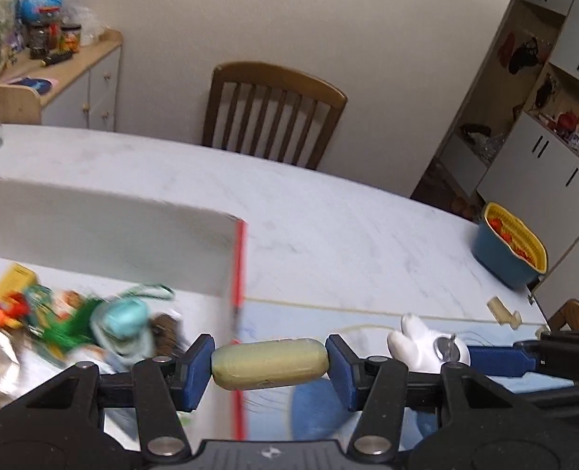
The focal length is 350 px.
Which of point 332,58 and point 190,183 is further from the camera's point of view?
point 332,58

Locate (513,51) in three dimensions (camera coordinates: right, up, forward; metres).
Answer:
(1.965, 1.631, 2.306)

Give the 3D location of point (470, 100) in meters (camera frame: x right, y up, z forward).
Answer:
(1.634, 1.223, 2.714)

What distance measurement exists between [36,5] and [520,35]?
130.83 inches

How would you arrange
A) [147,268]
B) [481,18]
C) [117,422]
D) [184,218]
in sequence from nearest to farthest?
[117,422] → [184,218] → [147,268] → [481,18]

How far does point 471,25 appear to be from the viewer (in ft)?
3.351

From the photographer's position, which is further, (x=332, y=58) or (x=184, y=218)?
(x=332, y=58)

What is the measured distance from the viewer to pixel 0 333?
206 millimetres

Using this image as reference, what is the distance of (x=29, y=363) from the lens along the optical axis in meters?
0.207

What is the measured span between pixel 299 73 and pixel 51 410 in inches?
45.57

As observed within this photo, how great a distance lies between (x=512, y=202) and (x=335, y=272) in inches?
91.70

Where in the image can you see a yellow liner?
[510, 245]

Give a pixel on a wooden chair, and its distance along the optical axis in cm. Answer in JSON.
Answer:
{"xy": [269, 113], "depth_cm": 117.7}

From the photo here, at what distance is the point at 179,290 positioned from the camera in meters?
0.351

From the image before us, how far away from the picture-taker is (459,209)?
8.438 ft

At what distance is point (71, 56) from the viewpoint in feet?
2.333

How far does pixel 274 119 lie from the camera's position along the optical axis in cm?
118.5

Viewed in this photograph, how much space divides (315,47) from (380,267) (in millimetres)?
891

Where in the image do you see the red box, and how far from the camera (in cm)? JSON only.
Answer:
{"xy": [239, 273], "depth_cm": 25.8}

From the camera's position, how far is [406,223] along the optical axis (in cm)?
61.3
